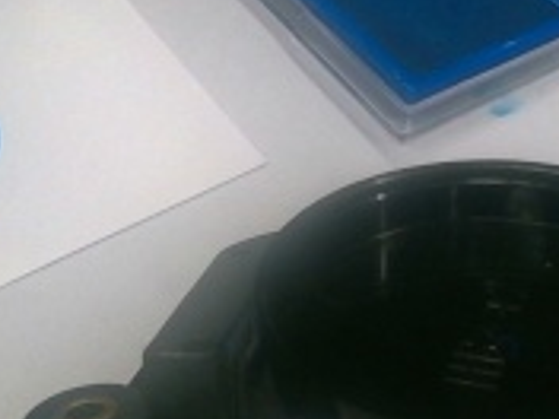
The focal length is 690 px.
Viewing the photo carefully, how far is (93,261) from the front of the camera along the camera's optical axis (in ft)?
0.578

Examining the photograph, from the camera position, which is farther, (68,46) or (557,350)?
(68,46)

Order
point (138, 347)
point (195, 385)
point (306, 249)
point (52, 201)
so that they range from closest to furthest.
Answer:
1. point (195, 385)
2. point (306, 249)
3. point (138, 347)
4. point (52, 201)

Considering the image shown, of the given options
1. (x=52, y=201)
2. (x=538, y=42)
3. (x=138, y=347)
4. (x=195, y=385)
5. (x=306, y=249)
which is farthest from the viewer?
(x=538, y=42)

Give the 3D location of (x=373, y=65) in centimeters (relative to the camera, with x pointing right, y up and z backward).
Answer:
(2.7, 4.1, -20.1)

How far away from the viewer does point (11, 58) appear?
22.0cm

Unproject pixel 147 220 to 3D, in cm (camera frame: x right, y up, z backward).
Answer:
(-3.2, -0.3, -18.4)

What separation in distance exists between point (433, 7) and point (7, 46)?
127 millimetres

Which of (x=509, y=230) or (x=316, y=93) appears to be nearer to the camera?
(x=509, y=230)

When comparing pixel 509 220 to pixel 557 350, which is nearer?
pixel 557 350

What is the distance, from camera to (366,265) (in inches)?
4.34

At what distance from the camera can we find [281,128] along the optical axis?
20.5 cm

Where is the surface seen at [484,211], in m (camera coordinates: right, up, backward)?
(0.034, 0.000, -0.112)

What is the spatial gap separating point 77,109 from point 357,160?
78mm

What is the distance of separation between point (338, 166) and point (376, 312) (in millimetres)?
97

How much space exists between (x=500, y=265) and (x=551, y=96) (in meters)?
0.130

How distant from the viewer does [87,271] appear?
6.87 inches

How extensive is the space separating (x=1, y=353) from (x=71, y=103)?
0.077m

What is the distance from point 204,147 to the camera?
0.656 feet

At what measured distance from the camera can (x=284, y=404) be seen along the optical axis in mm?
84

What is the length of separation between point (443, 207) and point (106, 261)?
0.094 metres

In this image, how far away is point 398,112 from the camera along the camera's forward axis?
196mm

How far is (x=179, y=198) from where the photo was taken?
0.619 feet
